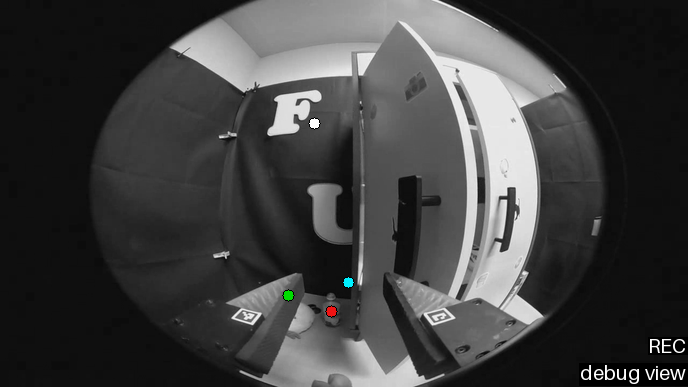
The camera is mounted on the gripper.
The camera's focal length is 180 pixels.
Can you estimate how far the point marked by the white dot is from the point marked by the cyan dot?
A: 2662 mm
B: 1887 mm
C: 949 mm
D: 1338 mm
C: 949 mm
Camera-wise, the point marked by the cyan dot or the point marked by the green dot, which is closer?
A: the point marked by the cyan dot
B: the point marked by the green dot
B: the point marked by the green dot
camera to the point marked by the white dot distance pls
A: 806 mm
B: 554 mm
A: 806 mm
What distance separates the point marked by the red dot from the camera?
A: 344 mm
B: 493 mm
B: 493 mm
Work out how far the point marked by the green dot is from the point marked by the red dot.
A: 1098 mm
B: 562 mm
B: 562 mm
